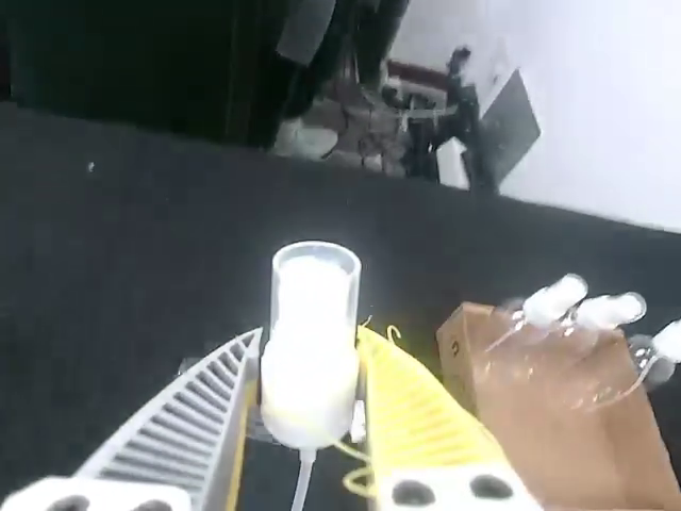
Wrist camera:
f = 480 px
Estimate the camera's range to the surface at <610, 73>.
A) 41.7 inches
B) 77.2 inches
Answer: A
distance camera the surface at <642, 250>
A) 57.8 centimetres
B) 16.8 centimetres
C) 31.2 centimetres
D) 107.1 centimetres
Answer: A
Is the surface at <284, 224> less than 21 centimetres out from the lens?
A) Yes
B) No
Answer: B
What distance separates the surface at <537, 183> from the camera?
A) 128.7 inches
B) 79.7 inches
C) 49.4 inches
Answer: C
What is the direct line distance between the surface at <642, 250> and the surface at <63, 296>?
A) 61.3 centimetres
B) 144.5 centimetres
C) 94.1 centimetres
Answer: A
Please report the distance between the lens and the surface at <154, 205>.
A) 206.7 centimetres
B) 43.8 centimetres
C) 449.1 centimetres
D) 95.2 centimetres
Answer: B
